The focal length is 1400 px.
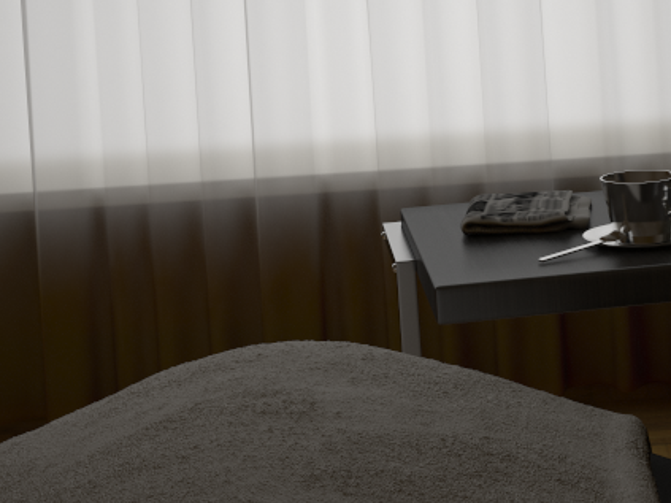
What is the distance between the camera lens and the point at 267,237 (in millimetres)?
2737

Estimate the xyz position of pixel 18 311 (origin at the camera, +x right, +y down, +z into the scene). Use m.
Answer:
(-0.62, 0.11, 2.87)

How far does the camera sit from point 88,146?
2799mm

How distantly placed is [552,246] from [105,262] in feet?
4.29

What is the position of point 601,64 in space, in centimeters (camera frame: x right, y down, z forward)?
(50, -35, 260)

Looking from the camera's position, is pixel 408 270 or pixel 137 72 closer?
pixel 408 270

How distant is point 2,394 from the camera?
2885mm

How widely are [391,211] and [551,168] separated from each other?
32 cm

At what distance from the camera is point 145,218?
2.81 m

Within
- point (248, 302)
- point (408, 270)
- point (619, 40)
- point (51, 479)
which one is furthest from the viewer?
point (248, 302)

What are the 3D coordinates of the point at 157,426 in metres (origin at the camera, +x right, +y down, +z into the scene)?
(-0.15, 0.14, 1.27)

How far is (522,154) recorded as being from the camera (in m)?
2.67

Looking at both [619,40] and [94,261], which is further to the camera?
[94,261]

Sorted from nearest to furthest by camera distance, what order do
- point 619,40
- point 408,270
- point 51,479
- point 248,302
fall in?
point 51,479, point 408,270, point 619,40, point 248,302

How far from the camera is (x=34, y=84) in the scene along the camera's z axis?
2733 millimetres

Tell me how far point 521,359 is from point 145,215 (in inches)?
30.6

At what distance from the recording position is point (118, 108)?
9.01 ft

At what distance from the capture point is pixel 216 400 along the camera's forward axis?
4.26 ft

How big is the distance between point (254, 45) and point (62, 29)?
0.37 meters

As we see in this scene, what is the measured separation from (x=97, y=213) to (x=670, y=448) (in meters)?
1.17

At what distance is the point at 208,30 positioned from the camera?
268cm

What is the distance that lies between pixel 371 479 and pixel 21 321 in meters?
1.87
